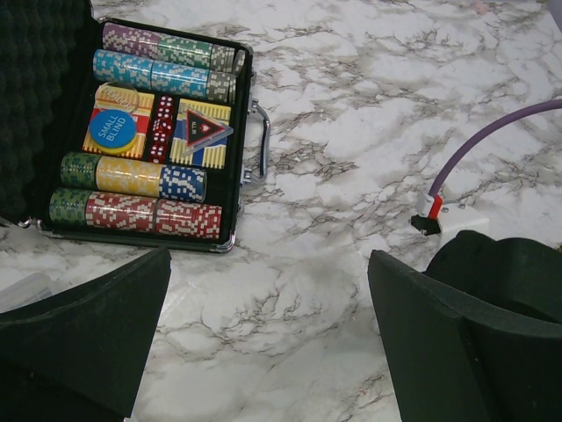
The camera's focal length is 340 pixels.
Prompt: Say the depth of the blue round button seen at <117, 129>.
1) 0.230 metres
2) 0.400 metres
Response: 2)

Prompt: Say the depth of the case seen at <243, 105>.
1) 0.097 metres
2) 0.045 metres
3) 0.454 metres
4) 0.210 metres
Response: 3)

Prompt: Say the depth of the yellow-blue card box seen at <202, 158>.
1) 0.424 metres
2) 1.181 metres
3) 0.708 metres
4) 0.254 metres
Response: 1)

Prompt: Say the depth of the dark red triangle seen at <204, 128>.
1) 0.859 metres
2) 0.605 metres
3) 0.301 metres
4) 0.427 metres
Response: 4)

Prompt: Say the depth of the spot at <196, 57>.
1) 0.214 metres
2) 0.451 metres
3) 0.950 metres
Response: 2)

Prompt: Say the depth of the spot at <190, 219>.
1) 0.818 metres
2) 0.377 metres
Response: 2)

